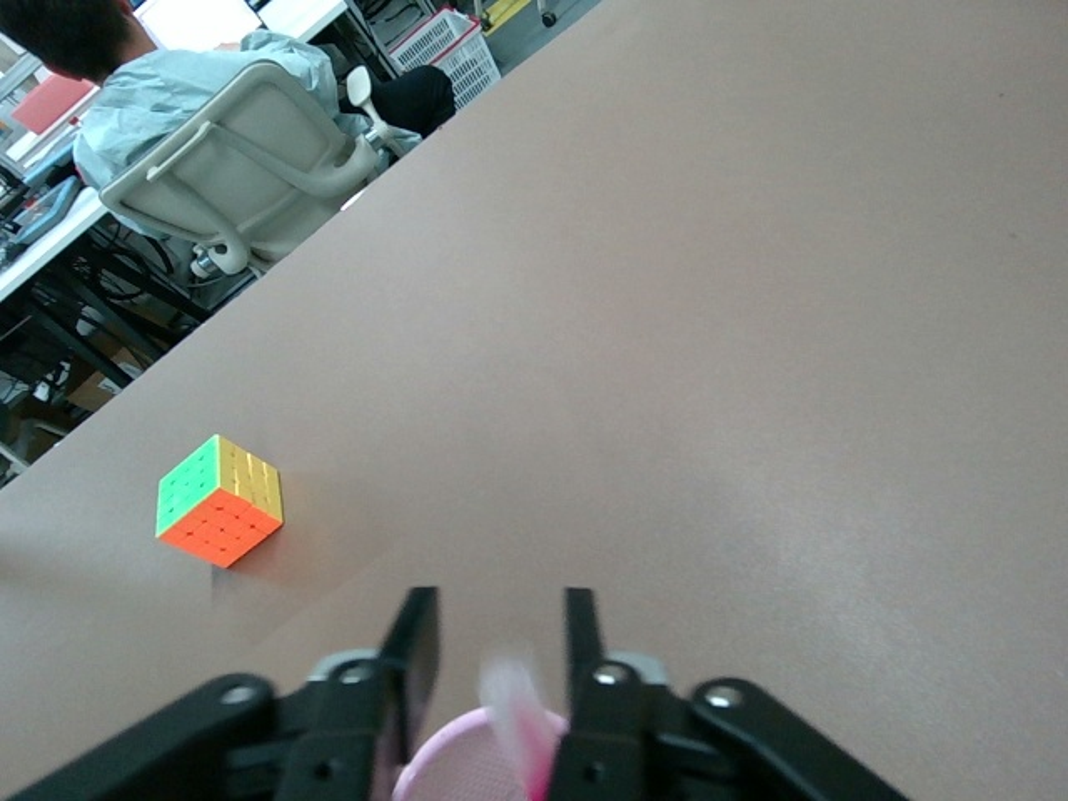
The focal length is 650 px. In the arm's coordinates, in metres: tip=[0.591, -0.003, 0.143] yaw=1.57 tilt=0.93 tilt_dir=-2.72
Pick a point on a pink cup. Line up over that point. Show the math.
Pink cup: at (484, 760)
Where the gripper would land: (685, 766)
Offset right in the picture ≈ -0.050 m
Offset up in the picture ≈ -0.005 m
Picture right, in the arm's axes = (cos(yaw), sin(yaw)) = (cos(1.57), sin(1.57)) = (0.001, 1.000)
Picture up, in the arm's axes = (-sin(yaw), cos(yaw)) = (-1.000, 0.001)
Move = offset right × picture right + offset up × picture up = -0.050 × (0.001, 1.000) + (-0.005) × (-1.000, 0.001) = (0.005, -0.050) m
Goal = tip + move = (0.591, -0.003) + (0.005, -0.050) = (0.596, -0.053) m
Length of the move = √(0.005² + (-0.050)²) = 0.050 m
Already lined up (within 0.02 m)? 0.050 ≥ 0.02, so no
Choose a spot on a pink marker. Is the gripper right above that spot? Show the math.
Pink marker: at (521, 720)
Where the gripper would land: (685, 766)
Offset right in the picture ≈ -0.022 m
Offset up in the picture ≈ -0.001 m
Picture right, in the arm's axes = (cos(yaw), sin(yaw)) = (cos(1.57), sin(1.57)) = (0.001, 1.000)
Picture up, in the arm's axes = (-sin(yaw), cos(yaw)) = (-1.000, 0.001)
Move = offset right × picture right + offset up × picture up = -0.022 × (0.001, 1.000) + (-0.001) × (-1.000, 0.001) = (0.001, -0.022) m
Goal = tip + move = (0.591, -0.003) + (0.001, -0.022) = (0.592, -0.025) m
Length of the move = √(0.001² + (-0.022)²) = 0.022 m
Lined up (within 0.02 m)? 0.022 ≥ 0.02, so no
